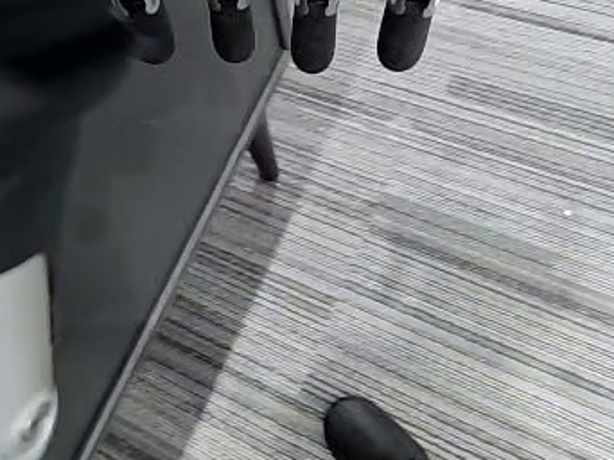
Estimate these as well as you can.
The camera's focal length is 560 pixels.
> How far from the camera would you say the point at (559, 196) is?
63.4 centimeters.
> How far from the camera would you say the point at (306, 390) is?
60.5 centimeters.
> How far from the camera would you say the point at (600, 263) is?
60.9 centimeters.
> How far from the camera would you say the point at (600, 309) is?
59.6 centimeters.
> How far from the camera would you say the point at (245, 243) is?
66.1 centimeters.
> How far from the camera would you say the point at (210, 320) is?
63.9 centimeters.
